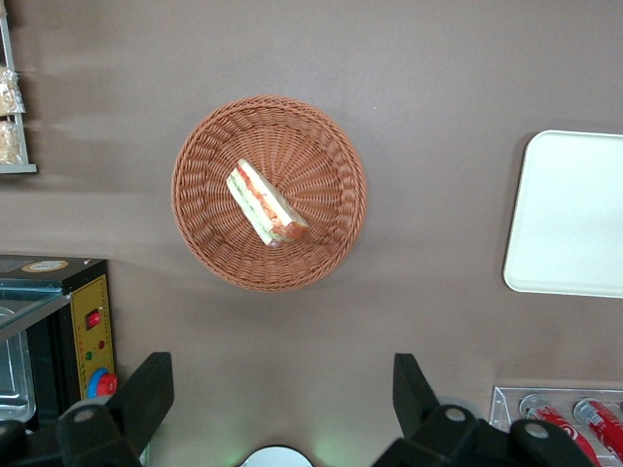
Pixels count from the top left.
Prompt: Find the depth of pixel (37, 173). Answer in cm. Reply in plain English.
Response: Seen from the camera, pixel (37, 173) lies at a depth of 61.7cm.

Prompt: Find the depth of pixel (20, 370). Answer in cm. Reply in plain English.
Response: Seen from the camera, pixel (20, 370) lies at a depth of 53.7cm.

Prompt: Find the depth of pixel (25, 339). Answer in cm. Reply in plain English.
Response: Seen from the camera, pixel (25, 339) lies at a depth of 52.4cm.

Prompt: Find the depth of pixel (158, 374). Answer in cm. Reply in plain English.
Response: Seen from the camera, pixel (158, 374) lies at a depth of 13.5cm.

